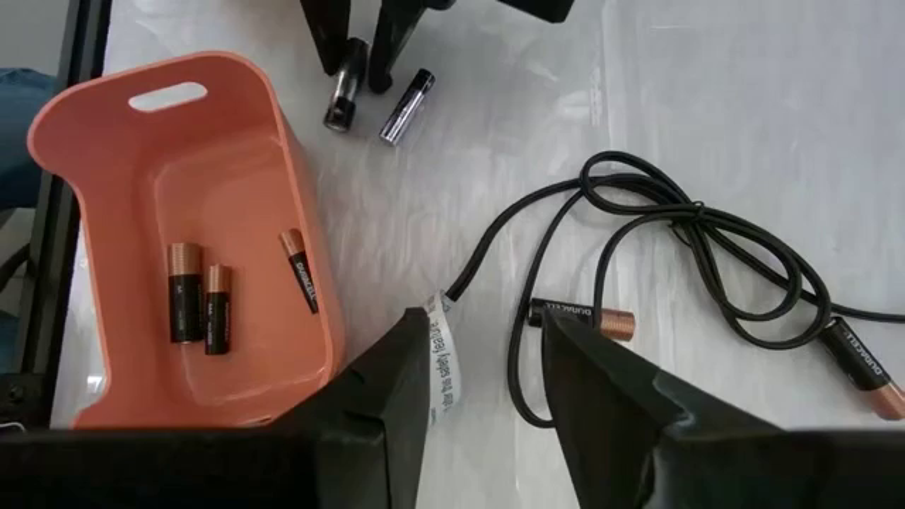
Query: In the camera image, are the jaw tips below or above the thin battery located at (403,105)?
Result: Below.
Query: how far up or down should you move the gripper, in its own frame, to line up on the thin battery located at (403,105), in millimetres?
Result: Up 44mm.
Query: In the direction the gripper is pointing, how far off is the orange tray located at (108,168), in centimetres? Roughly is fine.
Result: 12cm.
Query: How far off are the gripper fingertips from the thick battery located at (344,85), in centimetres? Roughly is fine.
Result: 19cm.
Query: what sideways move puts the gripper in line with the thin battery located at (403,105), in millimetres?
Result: Left 36mm.
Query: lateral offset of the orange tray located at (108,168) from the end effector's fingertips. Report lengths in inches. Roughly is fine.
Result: Left 7in.
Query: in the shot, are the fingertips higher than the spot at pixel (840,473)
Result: Yes.
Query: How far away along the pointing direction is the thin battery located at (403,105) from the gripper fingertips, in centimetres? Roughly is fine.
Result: 16cm.
